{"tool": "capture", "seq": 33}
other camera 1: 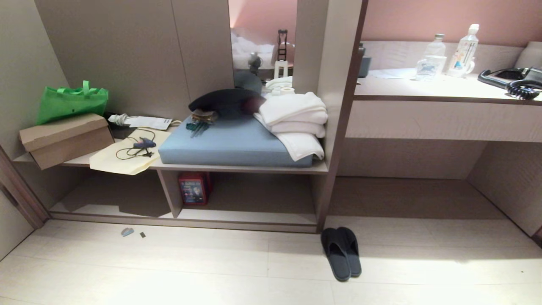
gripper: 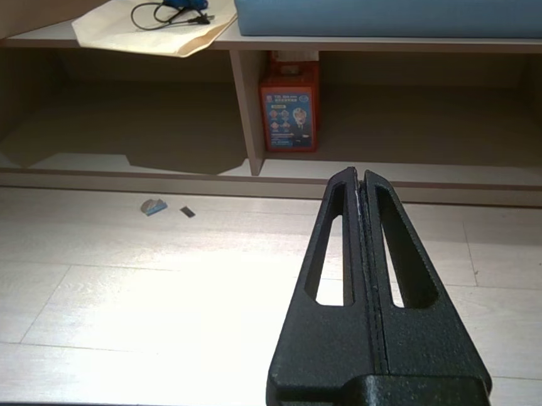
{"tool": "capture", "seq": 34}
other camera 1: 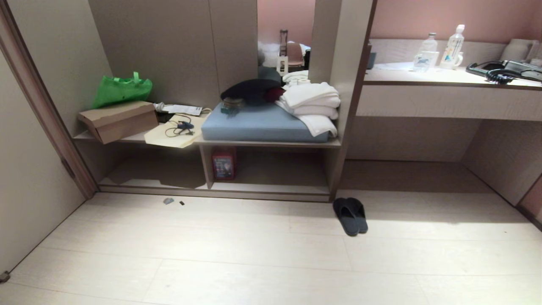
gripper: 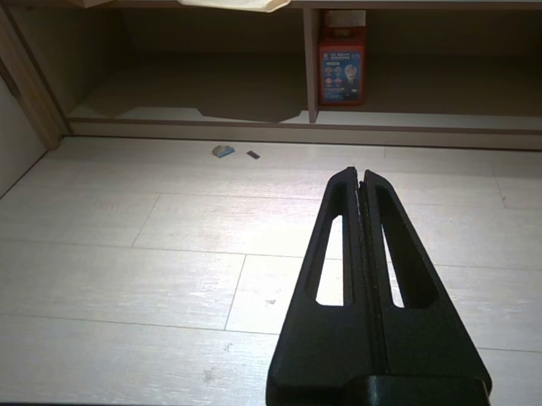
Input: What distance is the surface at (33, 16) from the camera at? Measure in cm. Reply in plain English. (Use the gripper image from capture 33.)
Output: The distance between the lens and the surface at (33, 16) is 94.4 centimetres.
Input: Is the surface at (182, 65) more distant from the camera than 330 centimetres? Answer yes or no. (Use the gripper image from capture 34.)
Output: No.
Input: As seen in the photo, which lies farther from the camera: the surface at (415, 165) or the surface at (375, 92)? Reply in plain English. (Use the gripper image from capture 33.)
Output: Comparing the surface at (375, 92) and the surface at (415, 165), the more distant object is the surface at (375, 92).
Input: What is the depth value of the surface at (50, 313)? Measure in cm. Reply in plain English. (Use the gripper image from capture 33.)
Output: The surface at (50, 313) is at a depth of 92.9 centimetres.
